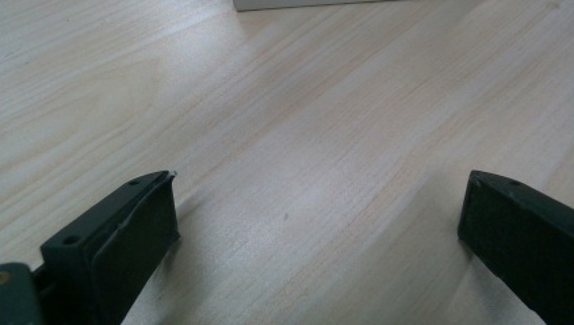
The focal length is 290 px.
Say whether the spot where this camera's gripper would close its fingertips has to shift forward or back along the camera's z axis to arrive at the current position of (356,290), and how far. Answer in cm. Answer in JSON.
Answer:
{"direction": "back", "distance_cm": 2.2}

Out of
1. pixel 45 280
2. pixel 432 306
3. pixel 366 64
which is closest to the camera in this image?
pixel 45 280

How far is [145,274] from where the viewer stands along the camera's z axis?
0.236 ft

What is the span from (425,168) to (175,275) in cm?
9.5

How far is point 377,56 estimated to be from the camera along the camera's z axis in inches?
5.30

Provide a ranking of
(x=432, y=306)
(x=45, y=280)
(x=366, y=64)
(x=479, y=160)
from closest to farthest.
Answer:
(x=45, y=280), (x=432, y=306), (x=479, y=160), (x=366, y=64)

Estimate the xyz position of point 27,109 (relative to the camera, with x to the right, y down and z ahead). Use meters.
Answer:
(-0.108, -0.022, 0.121)

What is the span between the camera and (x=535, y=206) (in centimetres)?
6.4

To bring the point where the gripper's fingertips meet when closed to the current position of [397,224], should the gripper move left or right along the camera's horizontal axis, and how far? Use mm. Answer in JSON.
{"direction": "right", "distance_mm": 28}

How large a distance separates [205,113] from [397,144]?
3.07 inches

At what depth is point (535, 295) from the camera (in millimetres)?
65

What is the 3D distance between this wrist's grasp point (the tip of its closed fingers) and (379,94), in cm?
4.9

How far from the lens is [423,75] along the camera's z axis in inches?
5.11

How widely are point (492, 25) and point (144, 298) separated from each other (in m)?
0.19

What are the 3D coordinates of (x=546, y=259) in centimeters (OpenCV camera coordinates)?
(5.5, 2.0, 6.1)

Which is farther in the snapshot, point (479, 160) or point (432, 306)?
point (479, 160)

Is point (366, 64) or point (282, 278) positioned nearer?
point (282, 278)

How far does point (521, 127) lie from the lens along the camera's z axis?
0.386 ft

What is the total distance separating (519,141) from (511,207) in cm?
6.3

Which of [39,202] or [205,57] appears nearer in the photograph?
[39,202]

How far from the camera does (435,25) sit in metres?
0.14

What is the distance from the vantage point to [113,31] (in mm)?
142

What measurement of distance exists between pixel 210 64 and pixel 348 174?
7.9 cm

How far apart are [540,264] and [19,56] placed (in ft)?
0.67

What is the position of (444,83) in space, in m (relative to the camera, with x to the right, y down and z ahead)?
(0.069, -0.035, 0.128)

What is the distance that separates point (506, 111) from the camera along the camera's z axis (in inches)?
4.77

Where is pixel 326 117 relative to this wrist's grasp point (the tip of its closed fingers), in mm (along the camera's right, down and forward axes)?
(7, -26, 6)
